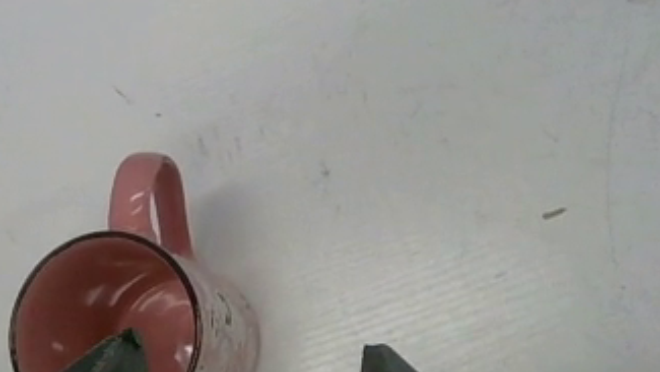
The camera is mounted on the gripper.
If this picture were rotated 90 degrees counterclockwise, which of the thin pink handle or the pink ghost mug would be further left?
the thin pink handle
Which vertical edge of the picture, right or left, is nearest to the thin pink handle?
left
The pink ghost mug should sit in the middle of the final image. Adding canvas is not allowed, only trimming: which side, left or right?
right
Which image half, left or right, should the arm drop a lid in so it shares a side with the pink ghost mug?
left
